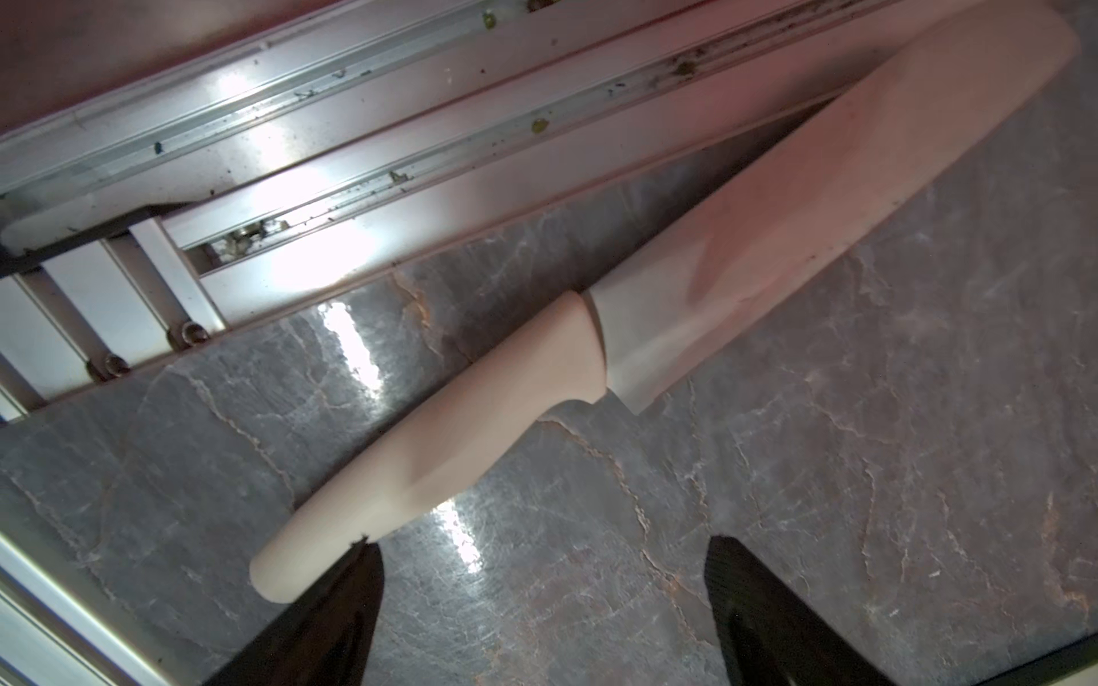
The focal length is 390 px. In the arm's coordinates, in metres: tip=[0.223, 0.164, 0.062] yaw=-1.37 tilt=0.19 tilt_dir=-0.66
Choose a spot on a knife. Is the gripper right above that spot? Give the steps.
Knife: pixel (654, 296)
Going straight down, the gripper lands at: (525, 436)
Error right in the image ≈ 0.040 m
Error up in the image ≈ 0.051 m
Image right, in the arm's axes = (cos(yaw), sin(yaw)) = (cos(-1.37), sin(-1.37)) = (0.199, -0.980)
Image up, in the arm's axes = (-sin(yaw), cos(yaw)) = (0.980, 0.199)
Move = error right × image right + error up × image up = 0.040 × (0.199, -0.980) + 0.051 × (0.980, 0.199) = (0.058, -0.029) m
Target = tip + move = (0.223, 0.164) + (0.058, -0.029) = (0.281, 0.135) m
Distance to move = √(0.058² + (-0.029)²) = 0.065 m
Lined up (within 0.02 m)? 0.065 ≥ 0.02, so no
